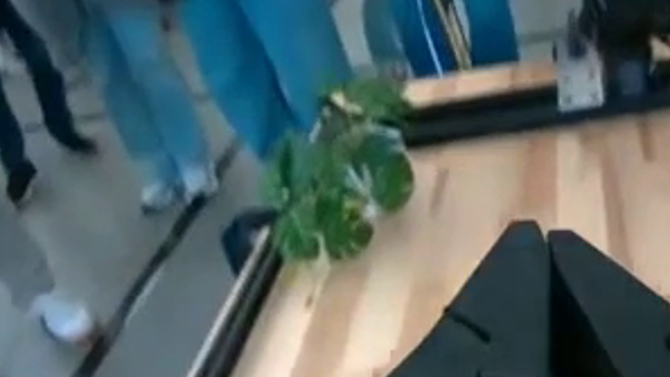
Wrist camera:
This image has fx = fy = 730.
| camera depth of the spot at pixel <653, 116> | 73 cm |
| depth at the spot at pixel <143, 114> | 265 cm |
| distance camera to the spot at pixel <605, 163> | 70 cm |
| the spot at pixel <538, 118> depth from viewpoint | 79 cm |
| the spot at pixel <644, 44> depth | 74 cm |
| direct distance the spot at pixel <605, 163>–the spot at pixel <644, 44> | 15 cm |
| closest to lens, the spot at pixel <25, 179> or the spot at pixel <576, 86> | the spot at pixel <576, 86> |
